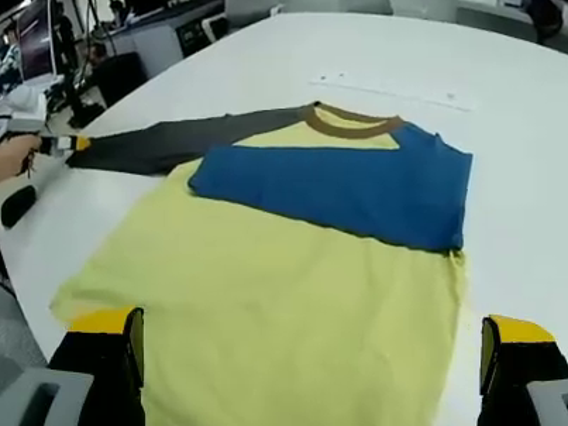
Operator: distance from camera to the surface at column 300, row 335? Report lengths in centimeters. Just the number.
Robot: 21.1
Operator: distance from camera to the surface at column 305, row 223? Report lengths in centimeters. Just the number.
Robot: 28.1
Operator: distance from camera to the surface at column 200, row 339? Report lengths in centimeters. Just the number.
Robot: 21.9
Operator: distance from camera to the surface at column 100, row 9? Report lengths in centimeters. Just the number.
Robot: 381.0
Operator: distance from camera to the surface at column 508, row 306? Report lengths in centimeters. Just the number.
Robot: 18.4
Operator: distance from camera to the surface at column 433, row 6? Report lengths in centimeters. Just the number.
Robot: 178.0
